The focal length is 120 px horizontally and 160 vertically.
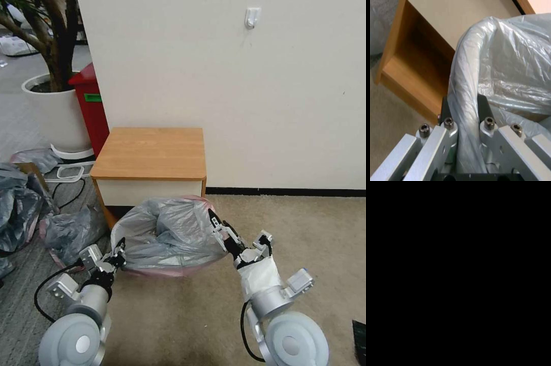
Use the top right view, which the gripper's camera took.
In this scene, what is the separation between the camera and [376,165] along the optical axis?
0.329m

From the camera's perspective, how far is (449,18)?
0.914 feet

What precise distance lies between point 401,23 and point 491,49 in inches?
11.43

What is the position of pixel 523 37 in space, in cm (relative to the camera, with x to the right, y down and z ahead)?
(6.5, -4.1, 13.2)

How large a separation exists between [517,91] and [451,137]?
117 mm

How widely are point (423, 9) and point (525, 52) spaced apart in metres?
0.233

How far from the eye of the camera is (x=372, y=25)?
38.0cm

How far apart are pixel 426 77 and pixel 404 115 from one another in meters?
0.142

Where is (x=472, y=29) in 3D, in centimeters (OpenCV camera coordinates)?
(1.0, -4.1, 11.1)

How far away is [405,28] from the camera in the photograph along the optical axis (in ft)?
1.299

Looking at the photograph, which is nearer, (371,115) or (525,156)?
(525,156)

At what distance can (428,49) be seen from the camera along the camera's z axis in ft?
1.905

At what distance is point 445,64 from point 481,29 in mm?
529

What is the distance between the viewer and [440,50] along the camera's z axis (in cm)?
63.9

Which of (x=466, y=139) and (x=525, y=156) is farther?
(x=466, y=139)

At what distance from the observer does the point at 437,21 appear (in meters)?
0.285

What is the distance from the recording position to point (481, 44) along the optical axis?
0.108 metres

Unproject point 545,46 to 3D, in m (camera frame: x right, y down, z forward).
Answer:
(0.094, -0.037, 0.143)

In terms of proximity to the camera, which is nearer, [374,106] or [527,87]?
[527,87]

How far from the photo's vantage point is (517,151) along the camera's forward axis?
6.7 cm

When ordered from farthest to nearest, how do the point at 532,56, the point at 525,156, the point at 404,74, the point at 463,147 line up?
the point at 404,74 > the point at 532,56 > the point at 463,147 > the point at 525,156

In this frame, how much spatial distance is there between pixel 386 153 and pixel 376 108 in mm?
116

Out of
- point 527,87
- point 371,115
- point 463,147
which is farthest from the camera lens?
point 371,115
